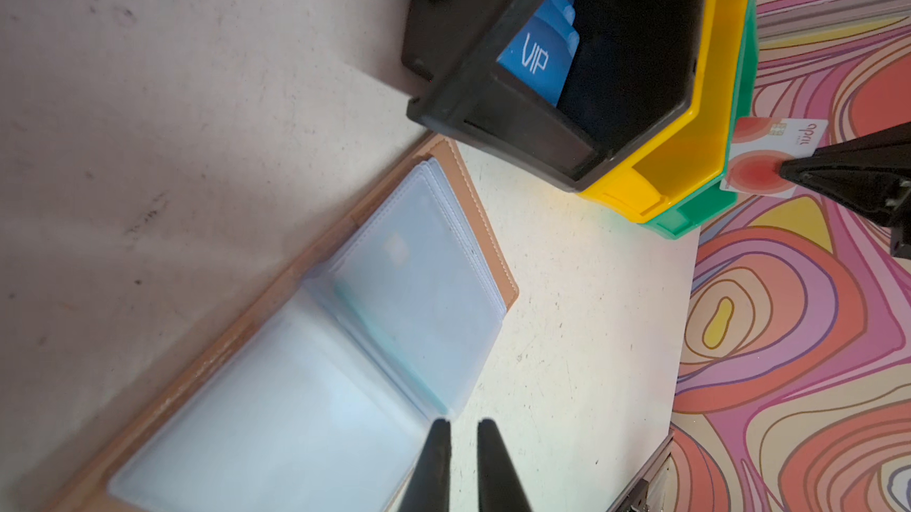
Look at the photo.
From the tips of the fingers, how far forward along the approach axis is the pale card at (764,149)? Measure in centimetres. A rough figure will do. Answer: 23 centimetres forward.
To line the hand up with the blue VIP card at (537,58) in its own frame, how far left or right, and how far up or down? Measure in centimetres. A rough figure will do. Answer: The sideways and vertical offset from the gripper's axis to the blue VIP card at (537,58) is 4 centimetres right and 8 centimetres up.
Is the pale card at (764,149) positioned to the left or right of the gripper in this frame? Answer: Right!
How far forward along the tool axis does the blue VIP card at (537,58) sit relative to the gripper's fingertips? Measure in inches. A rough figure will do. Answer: The blue VIP card at (537,58): 5 inches.
